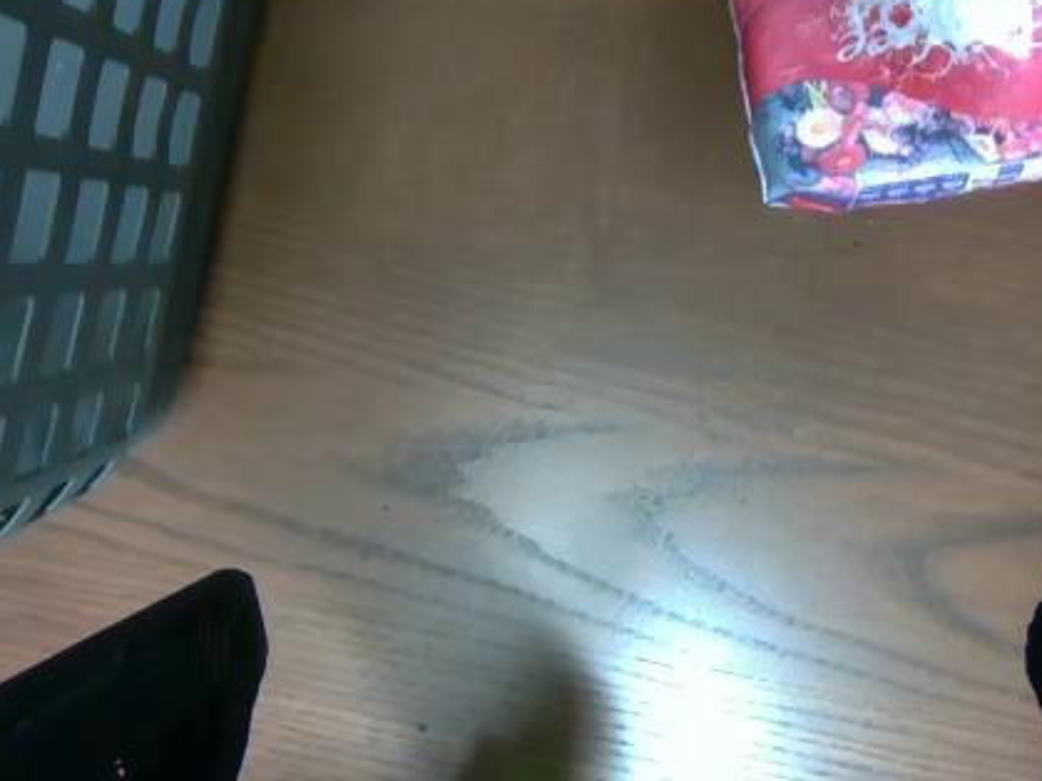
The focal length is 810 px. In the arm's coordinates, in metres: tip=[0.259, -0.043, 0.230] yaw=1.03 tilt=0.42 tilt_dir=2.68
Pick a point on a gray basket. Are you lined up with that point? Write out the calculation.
Gray basket: at (50, 1)
Where the gripper would land: (655, 395)
Error right in the image ≈ -0.159 m
Error up in the image ≈ 0.116 m
Image right, in the arm's axes = (cos(yaw), sin(yaw)) = (cos(1.03), sin(1.03)) = (0.515, 0.857)
Image up, in the arm's axes = (-sin(yaw), cos(yaw)) = (-0.857, 0.515)
Move = error right × image right + error up × image up = -0.159 × (0.515, 0.857) + 0.116 × (-0.857, 0.515) = (-0.181, -0.077) m
Target = tip + move = (0.259, -0.043) + (-0.181, -0.077) = (0.078, -0.120) m
Length of the move = √((-0.181)² + (-0.077)²) = 0.197 m
Lined up (within 0.02 m)? 0.197 ≥ 0.02, so no
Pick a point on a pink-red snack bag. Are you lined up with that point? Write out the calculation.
Pink-red snack bag: at (941, 11)
Where the gripper would land: (655, 395)
Error right in the image ≈ 0.092 m
Error up in the image ≈ 0.134 m
Image right, in the arm's axes = (cos(yaw), sin(yaw)) = (cos(1.03), sin(1.03)) = (0.515, 0.857)
Image up, in the arm's axes = (-sin(yaw), cos(yaw)) = (-0.857, 0.515)
Move = error right × image right + error up × image up = 0.092 × (0.515, 0.857) + 0.134 × (-0.857, 0.515) = (-0.067, 0.148) m
Target = tip + move = (0.259, -0.043) + (-0.067, 0.148) = (0.192, 0.105) m
Length of the move = √((-0.067)² + 0.148²) = 0.162 m
Lined up (within 0.02 m)? 0.162 ≥ 0.02, so no
